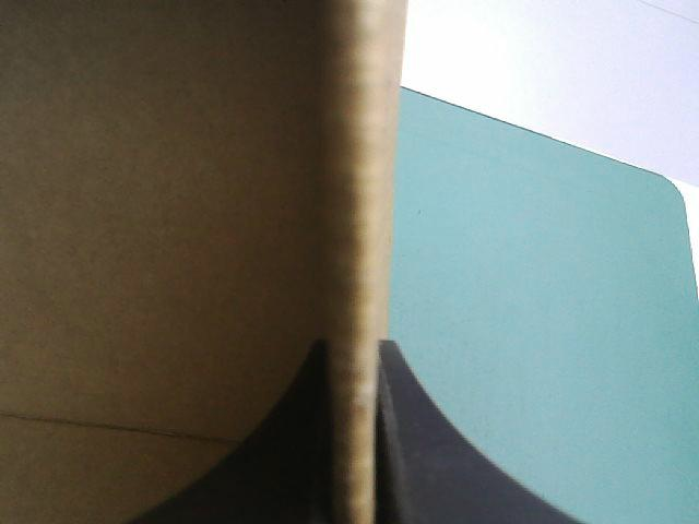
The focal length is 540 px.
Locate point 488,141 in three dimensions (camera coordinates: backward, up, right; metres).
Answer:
(-0.560, 0.099, 0.146)

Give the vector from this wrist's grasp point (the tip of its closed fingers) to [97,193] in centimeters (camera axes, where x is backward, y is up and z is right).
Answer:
(-5.8, 4.6, -8.4)

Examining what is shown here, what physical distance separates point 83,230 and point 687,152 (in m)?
0.676

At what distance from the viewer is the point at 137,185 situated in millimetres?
179

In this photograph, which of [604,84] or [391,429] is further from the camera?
[604,84]

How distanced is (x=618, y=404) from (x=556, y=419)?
0.217ft

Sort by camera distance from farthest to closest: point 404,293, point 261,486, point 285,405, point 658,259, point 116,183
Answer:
point 658,259 > point 404,293 > point 116,183 > point 285,405 > point 261,486

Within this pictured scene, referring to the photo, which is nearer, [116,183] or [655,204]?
[116,183]

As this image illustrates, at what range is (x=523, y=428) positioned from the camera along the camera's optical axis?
438mm

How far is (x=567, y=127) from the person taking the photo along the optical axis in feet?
1.980

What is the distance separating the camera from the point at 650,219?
576 mm

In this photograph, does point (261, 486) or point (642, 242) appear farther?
point (642, 242)

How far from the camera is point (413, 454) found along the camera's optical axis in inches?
2.96

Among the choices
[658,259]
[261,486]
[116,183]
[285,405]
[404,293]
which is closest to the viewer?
[261,486]

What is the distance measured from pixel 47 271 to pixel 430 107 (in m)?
0.439

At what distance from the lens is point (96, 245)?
0.186 m

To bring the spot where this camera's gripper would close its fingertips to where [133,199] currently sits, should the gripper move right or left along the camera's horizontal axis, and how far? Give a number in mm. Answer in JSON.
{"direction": "left", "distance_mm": 73}

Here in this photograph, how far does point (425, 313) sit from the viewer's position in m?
0.457

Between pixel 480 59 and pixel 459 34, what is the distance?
0.039 metres

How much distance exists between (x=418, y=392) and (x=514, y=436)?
382mm

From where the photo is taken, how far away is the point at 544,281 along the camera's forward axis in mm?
505

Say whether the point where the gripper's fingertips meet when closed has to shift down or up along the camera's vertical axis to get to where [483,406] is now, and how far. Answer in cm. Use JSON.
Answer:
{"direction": "down", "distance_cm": 10.5}

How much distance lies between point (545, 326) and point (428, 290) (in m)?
0.113

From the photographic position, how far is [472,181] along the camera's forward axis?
0.532 metres

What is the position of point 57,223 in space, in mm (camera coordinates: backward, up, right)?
(-184, 5, -98)

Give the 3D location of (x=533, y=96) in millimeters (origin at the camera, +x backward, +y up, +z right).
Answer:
(-609, 157, 208)

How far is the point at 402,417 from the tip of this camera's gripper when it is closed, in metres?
0.037
